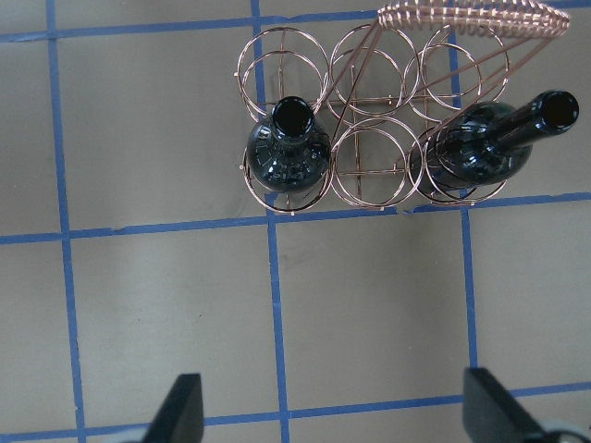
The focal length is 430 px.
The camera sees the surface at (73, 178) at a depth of 50.9 cm.
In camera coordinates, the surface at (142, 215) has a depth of 51.2 cm.
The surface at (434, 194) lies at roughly 51.4 cm from the camera.
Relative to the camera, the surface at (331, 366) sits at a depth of 52.1 cm.
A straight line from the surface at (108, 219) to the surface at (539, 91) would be 54.8 cm long.
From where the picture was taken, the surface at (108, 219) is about 51.1 cm away.
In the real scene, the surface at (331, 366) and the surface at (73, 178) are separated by 38.2 cm, point to point.
